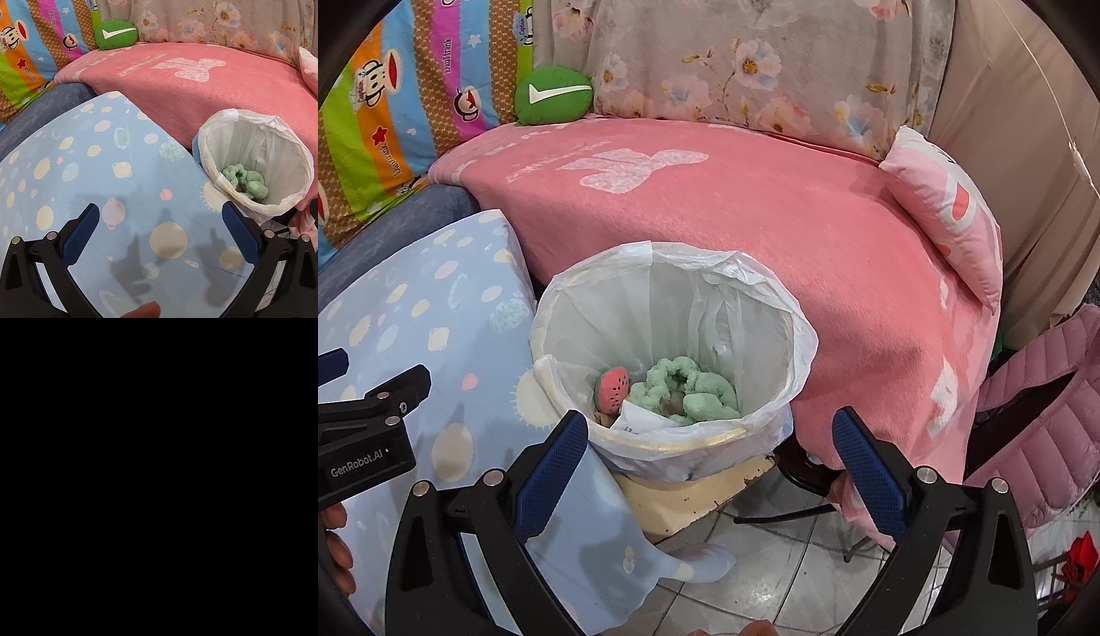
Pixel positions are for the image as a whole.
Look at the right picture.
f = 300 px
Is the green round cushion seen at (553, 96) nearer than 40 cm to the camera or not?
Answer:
No.
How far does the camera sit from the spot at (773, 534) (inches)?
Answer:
29.9 in.
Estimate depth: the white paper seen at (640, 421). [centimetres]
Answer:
33.7 cm.
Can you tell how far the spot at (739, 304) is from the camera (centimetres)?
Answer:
34.8 cm.
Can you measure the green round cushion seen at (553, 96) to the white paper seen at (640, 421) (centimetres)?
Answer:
129.4 cm.
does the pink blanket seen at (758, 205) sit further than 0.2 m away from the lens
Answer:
Yes.
